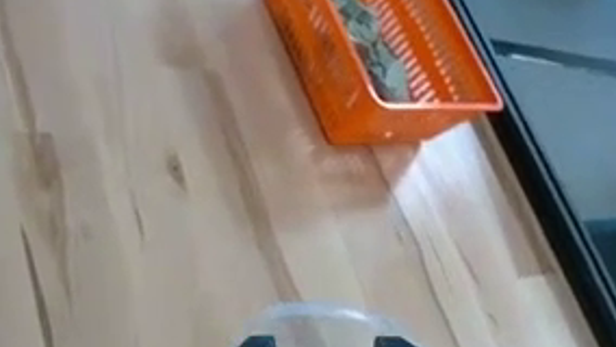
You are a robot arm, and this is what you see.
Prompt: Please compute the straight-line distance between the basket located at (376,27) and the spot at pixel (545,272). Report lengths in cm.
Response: 20.1 cm

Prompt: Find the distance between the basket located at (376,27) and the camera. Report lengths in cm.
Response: 48.8 cm

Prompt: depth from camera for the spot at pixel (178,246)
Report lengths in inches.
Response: 13.4 in

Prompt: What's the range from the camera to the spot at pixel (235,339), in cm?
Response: 32.9 cm

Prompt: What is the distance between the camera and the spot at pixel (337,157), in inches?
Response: 17.2 in

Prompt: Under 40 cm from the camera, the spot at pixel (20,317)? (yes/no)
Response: yes

